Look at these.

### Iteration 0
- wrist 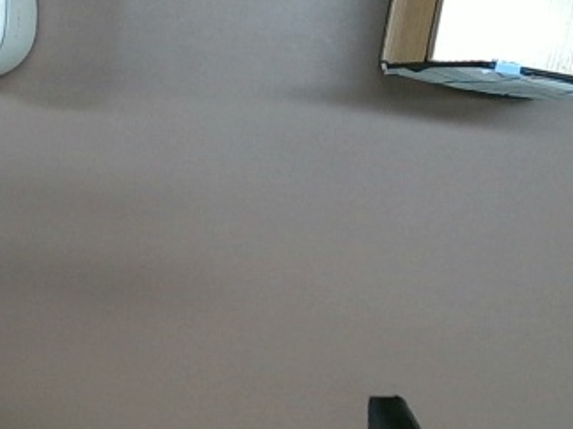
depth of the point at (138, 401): 714mm
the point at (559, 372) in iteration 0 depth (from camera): 753mm
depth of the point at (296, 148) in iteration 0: 673mm

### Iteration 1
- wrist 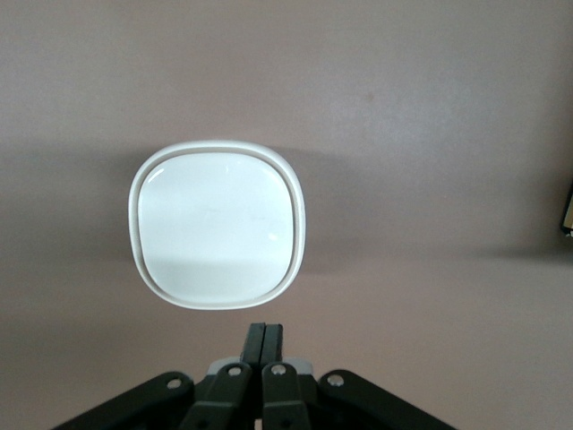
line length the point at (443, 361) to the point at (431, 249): 161mm
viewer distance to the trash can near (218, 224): 259mm
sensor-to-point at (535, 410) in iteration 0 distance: 760mm

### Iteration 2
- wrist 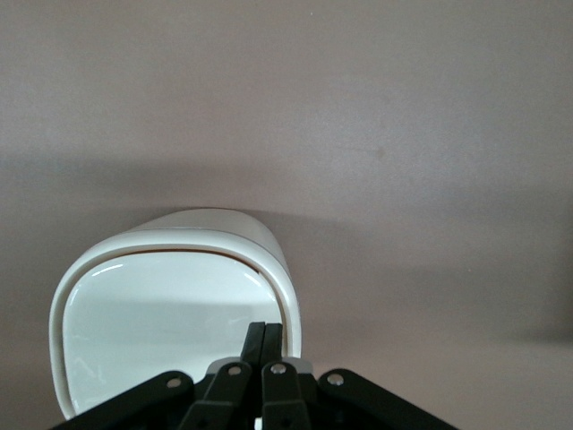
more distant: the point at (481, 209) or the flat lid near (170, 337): the point at (481, 209)
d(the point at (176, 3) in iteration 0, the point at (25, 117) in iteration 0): 185mm
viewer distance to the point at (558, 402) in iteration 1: 479mm
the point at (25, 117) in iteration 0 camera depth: 639mm
